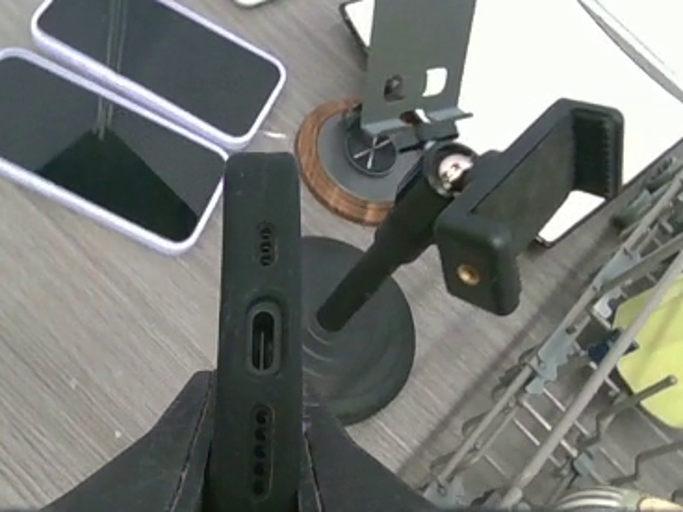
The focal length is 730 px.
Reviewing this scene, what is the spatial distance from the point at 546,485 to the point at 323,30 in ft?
1.089

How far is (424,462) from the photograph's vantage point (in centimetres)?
40.1

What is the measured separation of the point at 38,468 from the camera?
0.326m

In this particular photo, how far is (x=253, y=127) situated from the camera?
44.8cm

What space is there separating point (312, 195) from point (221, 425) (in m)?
0.365

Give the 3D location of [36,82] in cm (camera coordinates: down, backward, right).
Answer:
(-10.0, -40.8, -17.5)

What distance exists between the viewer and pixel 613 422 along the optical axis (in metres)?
0.454

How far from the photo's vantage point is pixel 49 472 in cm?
32.7

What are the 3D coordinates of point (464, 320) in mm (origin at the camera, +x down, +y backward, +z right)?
(40, -454, 74)

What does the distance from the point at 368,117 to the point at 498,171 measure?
18.6cm

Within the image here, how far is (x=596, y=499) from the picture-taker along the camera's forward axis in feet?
0.980

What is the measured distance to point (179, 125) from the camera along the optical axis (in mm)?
435

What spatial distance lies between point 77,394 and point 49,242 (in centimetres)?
8.6

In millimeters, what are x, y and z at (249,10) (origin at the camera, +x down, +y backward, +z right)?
(-168, -506, -64)

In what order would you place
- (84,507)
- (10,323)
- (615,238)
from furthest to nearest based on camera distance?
(615,238) > (10,323) > (84,507)

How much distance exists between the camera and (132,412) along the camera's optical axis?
35.4 cm

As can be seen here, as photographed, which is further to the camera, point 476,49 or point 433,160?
point 476,49

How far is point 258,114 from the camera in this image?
0.453m

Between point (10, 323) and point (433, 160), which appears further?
point (10, 323)

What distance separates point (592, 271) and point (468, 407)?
14.7cm

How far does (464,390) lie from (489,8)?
11.75 inches

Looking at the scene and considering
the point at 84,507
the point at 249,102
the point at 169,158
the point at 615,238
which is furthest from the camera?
the point at 615,238
